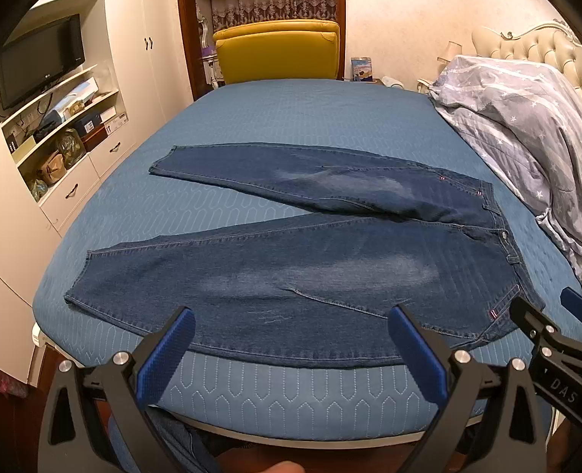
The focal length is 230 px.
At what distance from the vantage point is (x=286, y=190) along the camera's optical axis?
18.72 inches

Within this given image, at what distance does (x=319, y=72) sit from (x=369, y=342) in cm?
175.7

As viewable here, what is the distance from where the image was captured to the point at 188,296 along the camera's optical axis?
326 mm

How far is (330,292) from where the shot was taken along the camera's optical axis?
12.77 inches

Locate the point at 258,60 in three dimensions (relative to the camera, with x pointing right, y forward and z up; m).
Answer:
(-0.235, 1.316, 1.255)

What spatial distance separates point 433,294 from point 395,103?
3.719 ft

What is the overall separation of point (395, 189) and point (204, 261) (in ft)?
1.344

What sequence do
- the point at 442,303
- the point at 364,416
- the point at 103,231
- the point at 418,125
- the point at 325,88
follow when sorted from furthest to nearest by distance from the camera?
the point at 325,88
the point at 418,125
the point at 103,231
the point at 442,303
the point at 364,416

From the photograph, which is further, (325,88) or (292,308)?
(325,88)

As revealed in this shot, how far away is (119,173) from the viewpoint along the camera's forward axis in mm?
646

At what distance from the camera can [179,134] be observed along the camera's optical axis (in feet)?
2.643

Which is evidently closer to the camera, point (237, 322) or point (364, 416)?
point (364, 416)

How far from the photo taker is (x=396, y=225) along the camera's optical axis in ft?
1.300

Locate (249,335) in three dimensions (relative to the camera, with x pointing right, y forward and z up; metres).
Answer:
(-0.054, 0.288, -0.130)

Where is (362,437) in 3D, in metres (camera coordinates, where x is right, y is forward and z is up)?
(0.086, 0.196, -0.243)

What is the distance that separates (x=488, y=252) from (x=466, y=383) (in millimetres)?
443

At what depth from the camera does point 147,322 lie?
11.33 inches

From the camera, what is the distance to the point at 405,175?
512 millimetres

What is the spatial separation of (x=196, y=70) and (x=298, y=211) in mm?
2726

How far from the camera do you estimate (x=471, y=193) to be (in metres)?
0.461

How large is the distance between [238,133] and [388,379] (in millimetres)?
797

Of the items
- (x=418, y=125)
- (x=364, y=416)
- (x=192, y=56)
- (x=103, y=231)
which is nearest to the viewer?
(x=364, y=416)

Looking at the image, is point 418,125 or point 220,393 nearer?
point 220,393
